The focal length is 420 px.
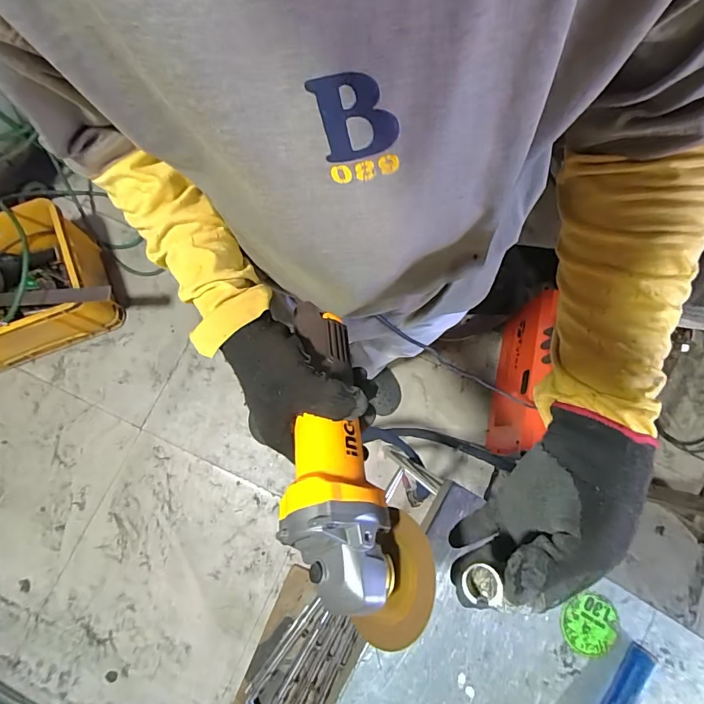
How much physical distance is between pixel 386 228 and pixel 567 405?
0.20 m

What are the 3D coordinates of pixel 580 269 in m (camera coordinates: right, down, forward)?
(0.178, -0.065, 0.327)

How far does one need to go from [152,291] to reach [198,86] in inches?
57.64

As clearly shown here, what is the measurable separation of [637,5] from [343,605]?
377mm

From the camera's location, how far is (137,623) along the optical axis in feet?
4.18

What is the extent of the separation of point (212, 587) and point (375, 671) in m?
1.03

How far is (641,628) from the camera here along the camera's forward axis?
48.1 cm

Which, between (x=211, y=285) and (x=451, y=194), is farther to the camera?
(x=211, y=285)

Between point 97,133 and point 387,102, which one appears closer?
point 387,102

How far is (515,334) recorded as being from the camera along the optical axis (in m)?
1.25

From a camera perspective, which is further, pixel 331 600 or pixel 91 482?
pixel 91 482

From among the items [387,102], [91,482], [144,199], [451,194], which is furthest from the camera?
[91,482]

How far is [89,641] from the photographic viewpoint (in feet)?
4.15

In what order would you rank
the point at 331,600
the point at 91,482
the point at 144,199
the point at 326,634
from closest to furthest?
the point at 331,600 → the point at 144,199 → the point at 326,634 → the point at 91,482

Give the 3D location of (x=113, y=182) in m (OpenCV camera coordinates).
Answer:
(-0.204, -0.145, 0.359)

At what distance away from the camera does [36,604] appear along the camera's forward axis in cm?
128.3

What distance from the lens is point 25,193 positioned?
1.46 meters

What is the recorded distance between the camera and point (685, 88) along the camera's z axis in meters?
0.25

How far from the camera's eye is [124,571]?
1293 mm

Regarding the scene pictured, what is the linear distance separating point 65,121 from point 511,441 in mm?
1094

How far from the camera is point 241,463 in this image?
136.8 cm

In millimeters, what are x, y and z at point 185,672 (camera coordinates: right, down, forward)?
(-494, 953, 1245)

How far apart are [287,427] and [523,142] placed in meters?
0.27
